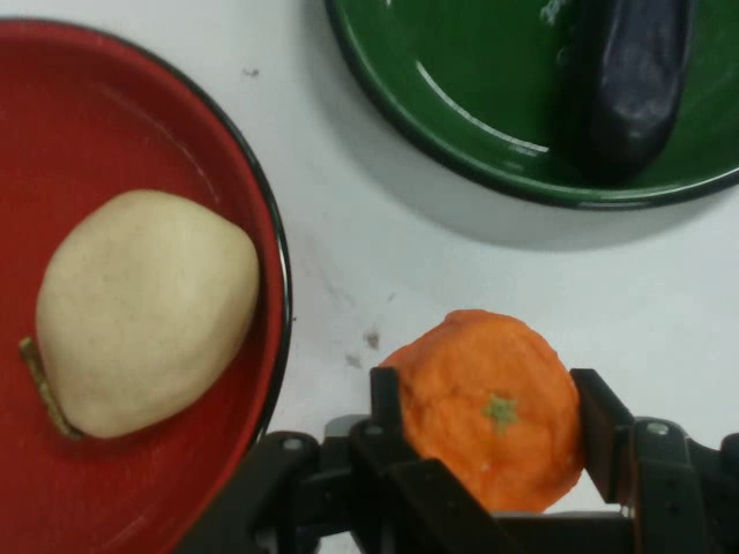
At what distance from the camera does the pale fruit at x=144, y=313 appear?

Close to 22.6 centimetres.

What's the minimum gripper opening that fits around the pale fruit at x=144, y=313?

Something like 6.7 centimetres.

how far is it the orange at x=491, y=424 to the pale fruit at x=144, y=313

About 12.2 centimetres apart.

